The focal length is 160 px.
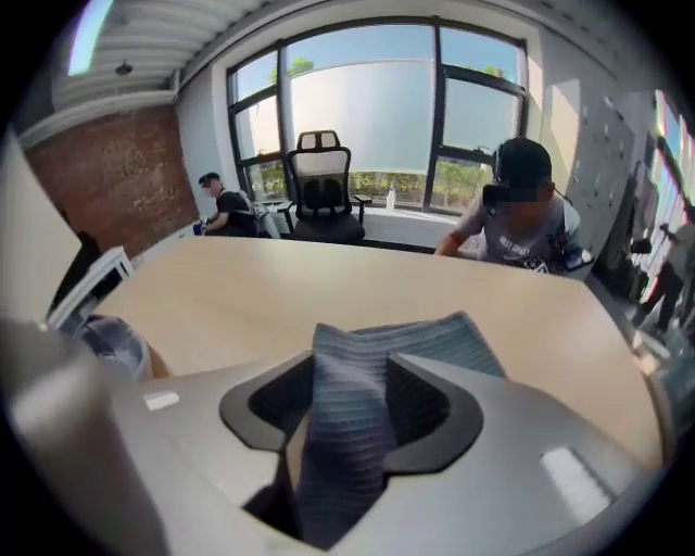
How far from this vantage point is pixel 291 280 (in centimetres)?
19.2

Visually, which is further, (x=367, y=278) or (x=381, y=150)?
(x=381, y=150)

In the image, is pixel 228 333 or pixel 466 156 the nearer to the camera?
pixel 228 333

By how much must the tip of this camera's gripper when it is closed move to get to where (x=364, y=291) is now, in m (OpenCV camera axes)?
(0.019, -0.034, 0.069)

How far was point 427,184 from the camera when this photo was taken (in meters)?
1.425

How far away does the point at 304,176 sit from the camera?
116.8 centimetres

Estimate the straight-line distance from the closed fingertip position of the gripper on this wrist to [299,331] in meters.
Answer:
0.051

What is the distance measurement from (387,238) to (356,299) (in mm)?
1555

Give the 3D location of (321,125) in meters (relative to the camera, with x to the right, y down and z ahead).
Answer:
(-0.342, -1.602, 1.383)

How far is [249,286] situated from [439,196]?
1862 millimetres

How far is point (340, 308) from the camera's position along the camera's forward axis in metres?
0.156

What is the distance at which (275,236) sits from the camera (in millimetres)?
1764

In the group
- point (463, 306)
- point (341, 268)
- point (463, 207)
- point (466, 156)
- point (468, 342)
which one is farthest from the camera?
point (463, 207)

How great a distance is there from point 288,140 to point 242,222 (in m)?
1.099

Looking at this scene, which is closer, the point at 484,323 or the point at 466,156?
the point at 484,323

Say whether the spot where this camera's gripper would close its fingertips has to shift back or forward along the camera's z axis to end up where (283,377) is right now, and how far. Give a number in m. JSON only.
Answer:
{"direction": "back", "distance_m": 0.038}

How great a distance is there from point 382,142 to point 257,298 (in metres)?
1.846

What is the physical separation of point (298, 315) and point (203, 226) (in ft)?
6.207

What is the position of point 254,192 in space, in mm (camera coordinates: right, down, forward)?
(-1494, -1228, 2096)

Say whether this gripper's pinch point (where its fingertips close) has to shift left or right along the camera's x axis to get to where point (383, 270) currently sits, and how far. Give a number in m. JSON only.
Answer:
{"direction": "right", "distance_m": 0.045}

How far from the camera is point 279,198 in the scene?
6.719 ft

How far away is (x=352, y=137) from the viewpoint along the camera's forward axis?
1404 millimetres

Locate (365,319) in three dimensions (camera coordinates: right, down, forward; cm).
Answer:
(1.1, 4.2, 14.6)

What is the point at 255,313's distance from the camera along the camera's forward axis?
0.151 meters

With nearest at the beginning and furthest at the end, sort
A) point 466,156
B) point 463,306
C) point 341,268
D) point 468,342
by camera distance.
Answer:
1. point 468,342
2. point 463,306
3. point 341,268
4. point 466,156

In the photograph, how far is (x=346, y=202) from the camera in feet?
4.279

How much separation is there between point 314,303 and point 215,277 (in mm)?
171
